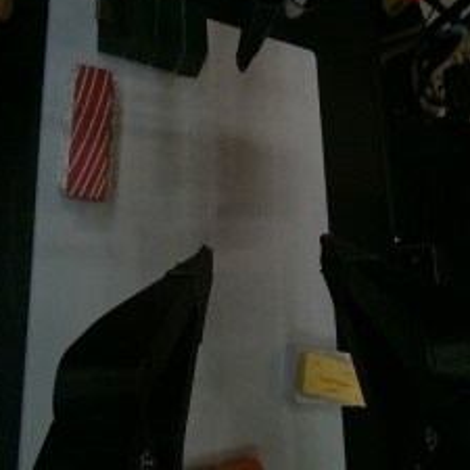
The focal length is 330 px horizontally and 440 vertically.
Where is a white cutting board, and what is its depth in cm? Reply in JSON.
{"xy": [216, 186], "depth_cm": 33.3}
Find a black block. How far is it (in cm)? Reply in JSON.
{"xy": [149, 30], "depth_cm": 29.0}
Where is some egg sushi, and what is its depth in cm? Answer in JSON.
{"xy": [331, 377], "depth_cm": 31.5}
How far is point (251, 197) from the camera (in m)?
0.350
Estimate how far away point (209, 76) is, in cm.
35.0
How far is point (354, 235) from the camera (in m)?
0.409
